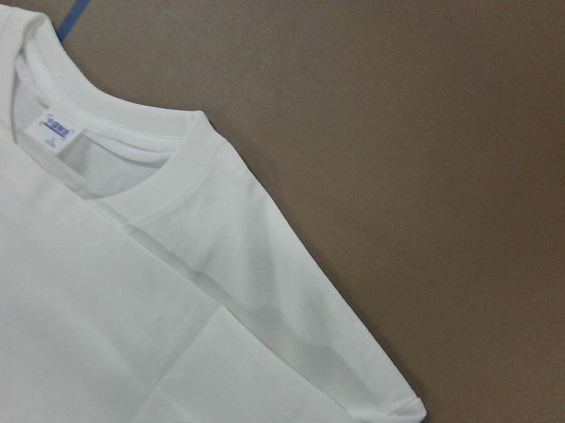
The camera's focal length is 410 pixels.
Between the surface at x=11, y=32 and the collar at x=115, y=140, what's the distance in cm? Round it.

13 cm

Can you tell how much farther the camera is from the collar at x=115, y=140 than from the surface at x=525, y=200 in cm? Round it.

5 cm

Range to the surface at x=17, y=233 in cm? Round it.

27 cm

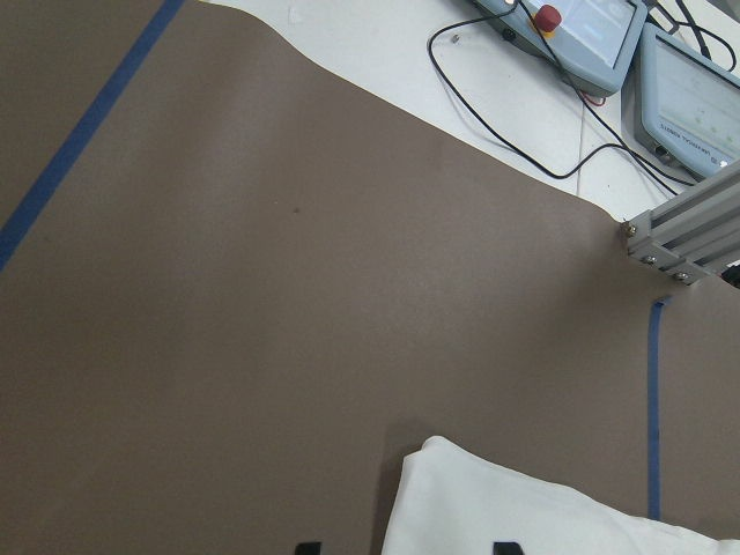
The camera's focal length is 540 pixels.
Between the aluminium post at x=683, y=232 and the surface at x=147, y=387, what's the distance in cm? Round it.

36 cm

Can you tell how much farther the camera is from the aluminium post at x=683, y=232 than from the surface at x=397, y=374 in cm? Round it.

8 cm

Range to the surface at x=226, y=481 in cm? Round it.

25 cm

